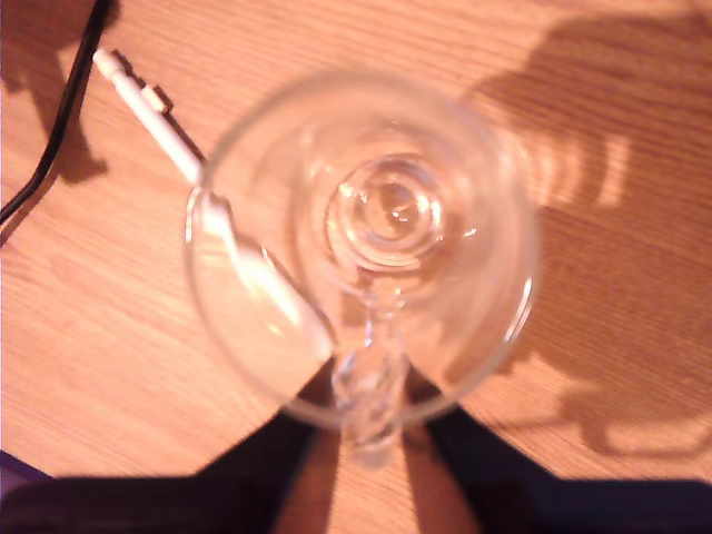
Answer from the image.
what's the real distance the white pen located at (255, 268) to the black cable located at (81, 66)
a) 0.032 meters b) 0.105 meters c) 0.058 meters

b)

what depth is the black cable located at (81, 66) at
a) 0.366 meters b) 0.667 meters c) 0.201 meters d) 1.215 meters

c)

